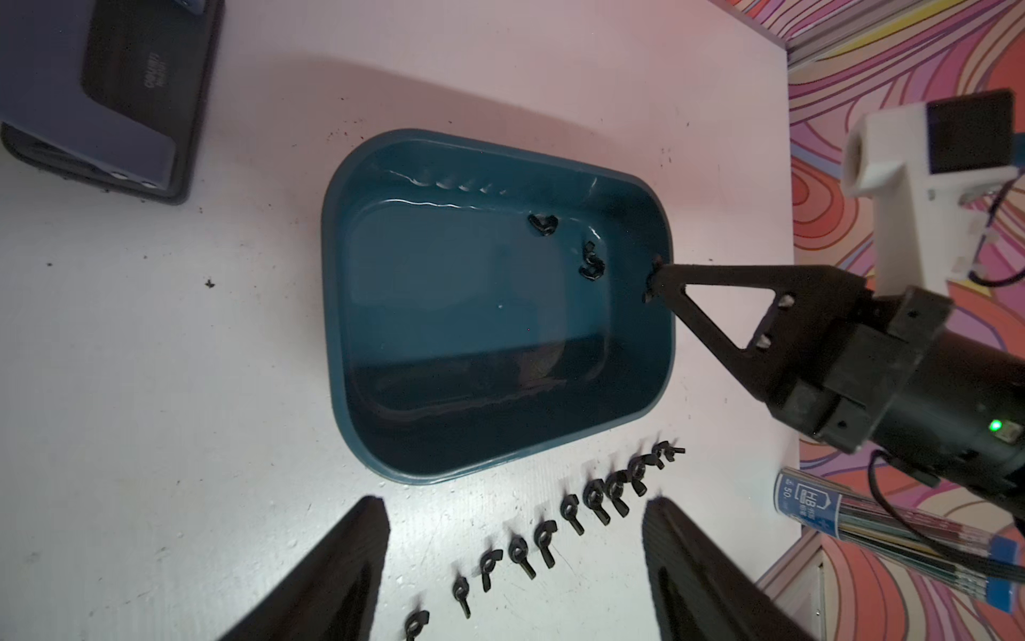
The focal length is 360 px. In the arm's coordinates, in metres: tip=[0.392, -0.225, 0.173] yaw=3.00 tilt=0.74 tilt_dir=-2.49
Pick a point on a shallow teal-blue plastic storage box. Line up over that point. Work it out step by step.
Shallow teal-blue plastic storage box: at (332, 311)
Going straight down, the gripper lands at: (381, 410)
Gap right in the picture: about -0.034 m
Gap up in the picture: about 0.054 m
Picture right, in the arm's axes = (cos(yaw), sin(yaw)) = (cos(3.00), sin(3.00)) = (-0.990, 0.141)
Picture up, in the arm's axes = (-sin(yaw), cos(yaw)) = (-0.141, -0.990)
Move = gap right * picture right + gap up * picture up = -0.034 * (-0.990, 0.141) + 0.054 * (-0.141, -0.990) = (0.026, -0.058) m
Goal = tip + move = (0.392, -0.225) + (0.026, -0.058) = (0.418, -0.283) m
Length of the move = sqrt(0.026^2 + (-0.058)^2) = 0.064 m
Lined up already (within 0.02 m)? 0.064 >= 0.02, so no
